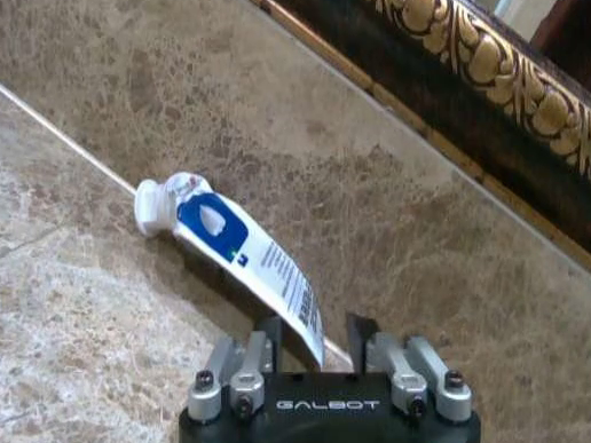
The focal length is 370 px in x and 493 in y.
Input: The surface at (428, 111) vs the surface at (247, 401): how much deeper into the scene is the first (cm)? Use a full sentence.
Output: How much farther the surface at (428, 111) is than the surface at (247, 401) from the camera: 8.9 cm.
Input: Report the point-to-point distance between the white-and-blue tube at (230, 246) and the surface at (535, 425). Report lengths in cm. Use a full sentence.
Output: A straight line from the white-and-blue tube at (230, 246) to the surface at (535, 425) would be 22.3 cm long.
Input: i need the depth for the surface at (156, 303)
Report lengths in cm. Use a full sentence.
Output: Looking through the camera, the surface at (156, 303) is about 21.0 cm away.
